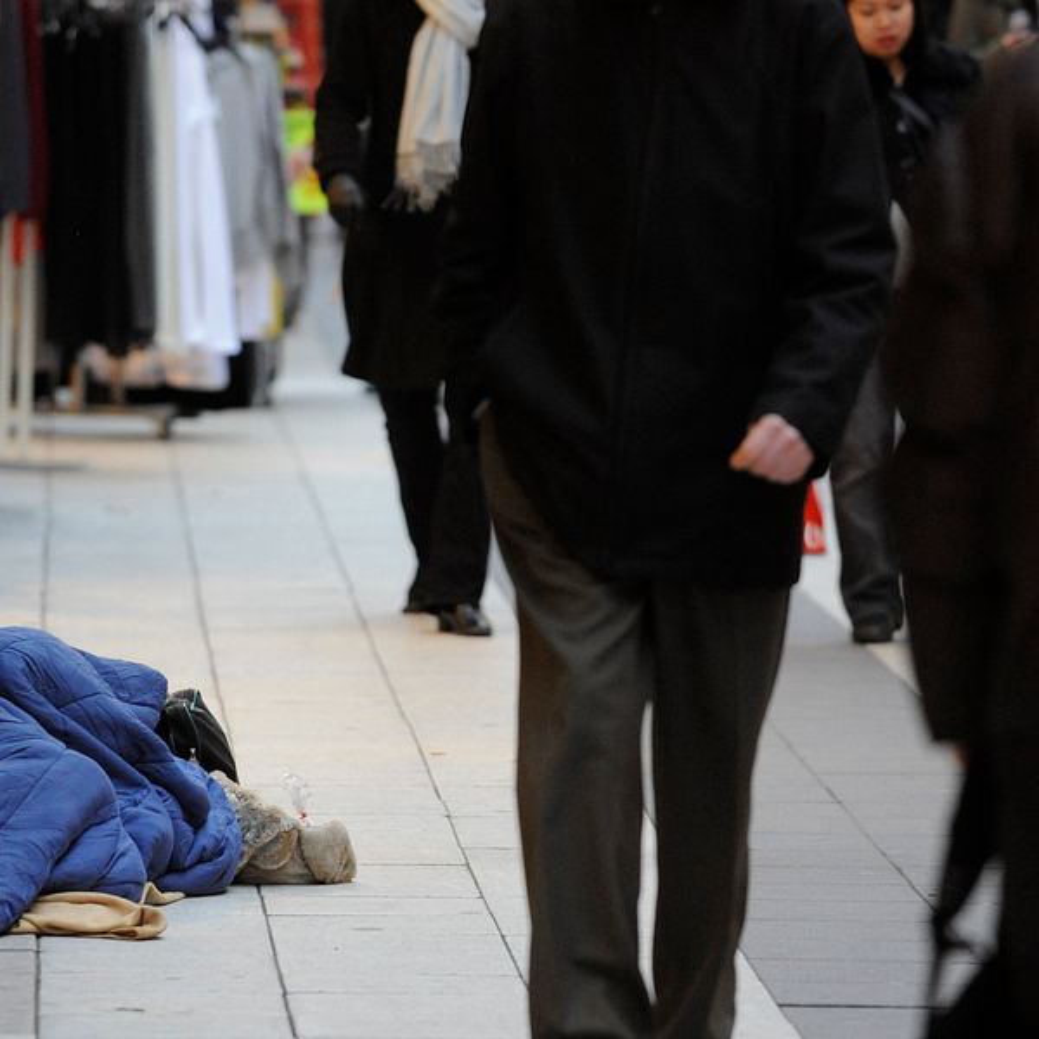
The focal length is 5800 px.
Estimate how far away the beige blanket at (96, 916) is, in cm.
1018.7
